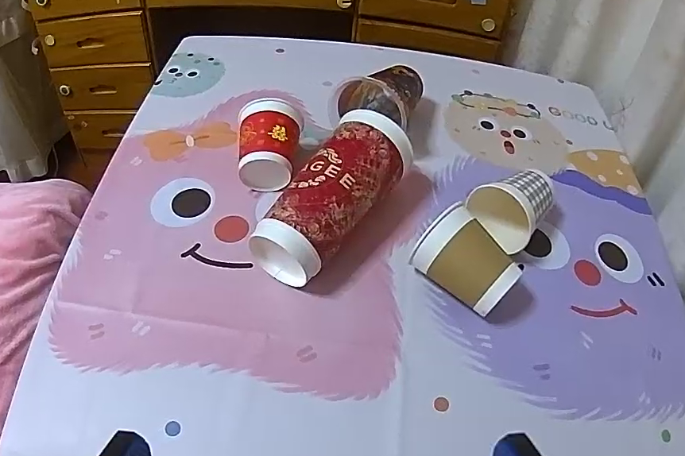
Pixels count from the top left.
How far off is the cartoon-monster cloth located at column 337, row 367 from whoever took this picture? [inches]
16.0 in from the camera.
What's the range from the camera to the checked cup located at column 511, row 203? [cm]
I'd say 43.4 cm.
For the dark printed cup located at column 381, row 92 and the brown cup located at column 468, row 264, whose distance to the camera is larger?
The dark printed cup is the more distant one.
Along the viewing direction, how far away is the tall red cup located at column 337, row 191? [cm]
Close to 41.7 cm.
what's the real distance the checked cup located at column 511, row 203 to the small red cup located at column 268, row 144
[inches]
The distance is about 9.6 in.
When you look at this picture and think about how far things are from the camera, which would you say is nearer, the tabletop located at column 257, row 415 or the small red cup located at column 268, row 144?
Going with the tabletop.
